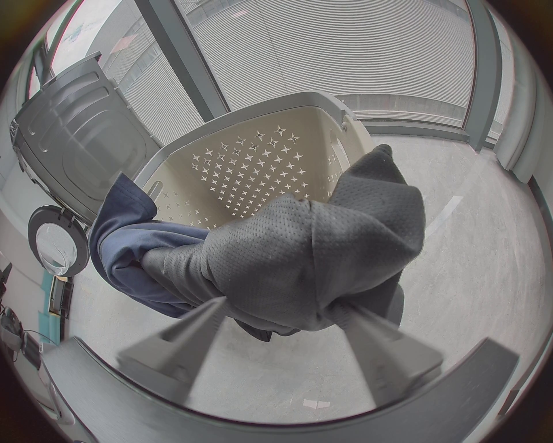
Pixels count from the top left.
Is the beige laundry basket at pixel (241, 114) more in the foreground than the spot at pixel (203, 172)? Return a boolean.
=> true
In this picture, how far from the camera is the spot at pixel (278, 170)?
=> 32.7cm
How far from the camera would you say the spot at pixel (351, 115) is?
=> 11.1cm
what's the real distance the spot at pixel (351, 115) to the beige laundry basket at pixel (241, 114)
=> 19.9cm
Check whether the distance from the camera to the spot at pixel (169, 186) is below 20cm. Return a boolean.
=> false
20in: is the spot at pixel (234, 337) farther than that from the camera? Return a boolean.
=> false
